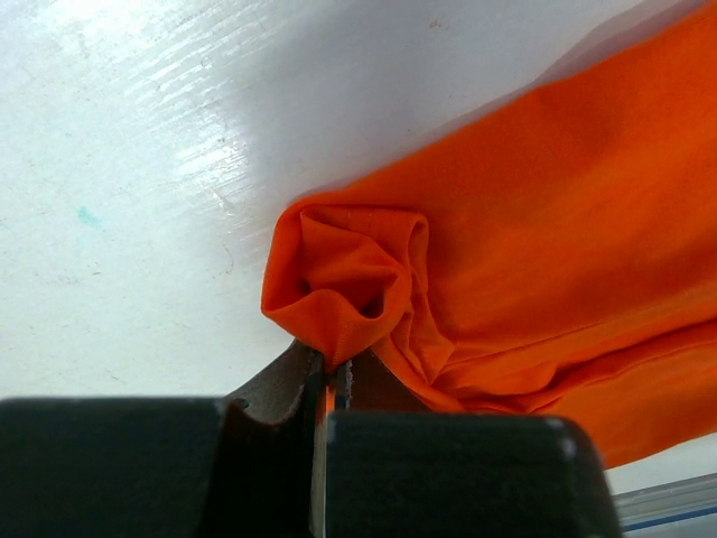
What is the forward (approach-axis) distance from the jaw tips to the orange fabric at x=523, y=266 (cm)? 1.1
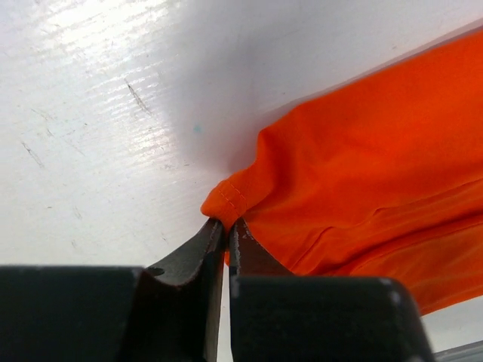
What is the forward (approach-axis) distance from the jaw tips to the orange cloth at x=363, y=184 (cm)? 3.0
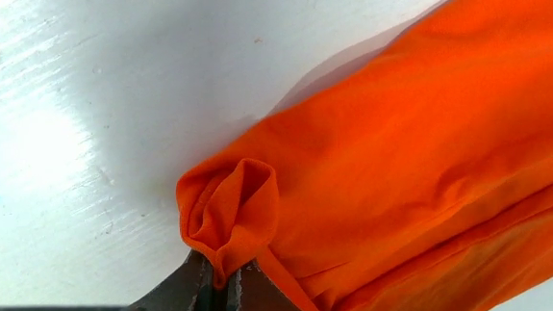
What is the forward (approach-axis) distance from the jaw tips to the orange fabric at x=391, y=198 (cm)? 2.9
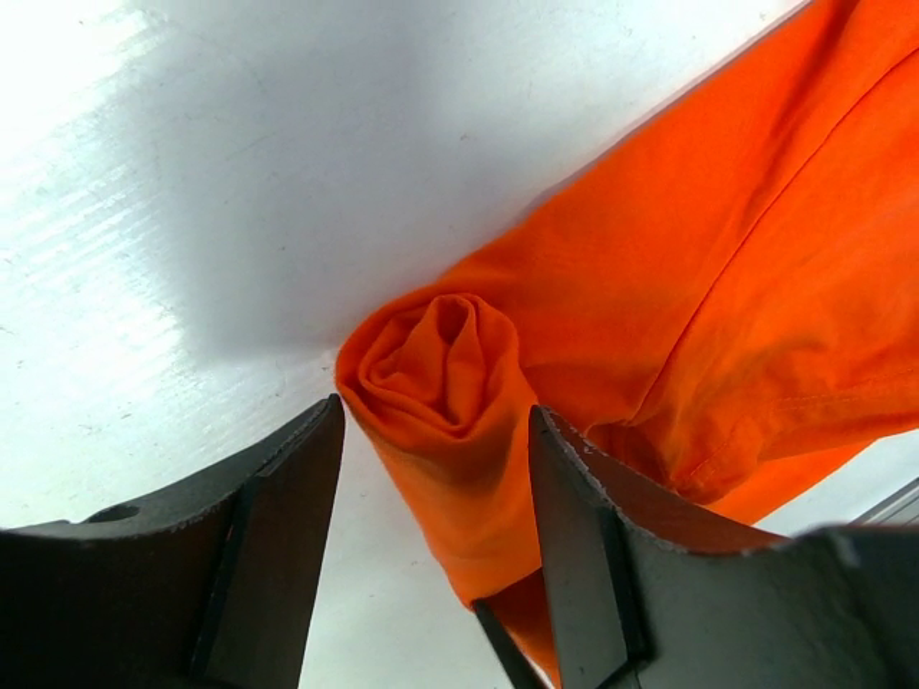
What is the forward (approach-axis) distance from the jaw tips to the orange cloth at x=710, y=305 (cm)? 5.6
